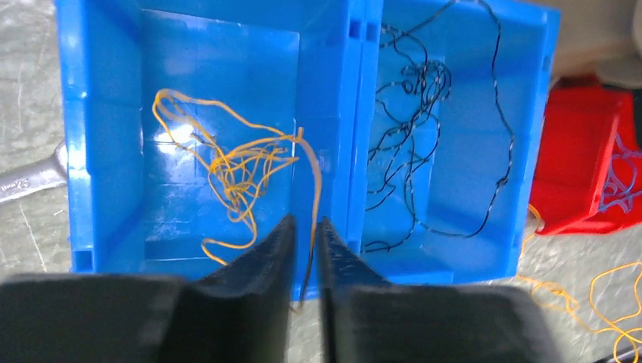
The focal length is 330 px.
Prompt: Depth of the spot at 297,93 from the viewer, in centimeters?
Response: 29.0 cm.

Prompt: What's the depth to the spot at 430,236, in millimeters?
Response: 348 mm.

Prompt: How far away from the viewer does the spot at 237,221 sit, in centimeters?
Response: 29.8 cm.

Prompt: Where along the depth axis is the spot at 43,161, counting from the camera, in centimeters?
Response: 24.5 cm.

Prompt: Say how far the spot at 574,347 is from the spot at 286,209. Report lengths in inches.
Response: 19.8 in.

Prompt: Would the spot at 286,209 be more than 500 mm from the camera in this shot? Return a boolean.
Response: False

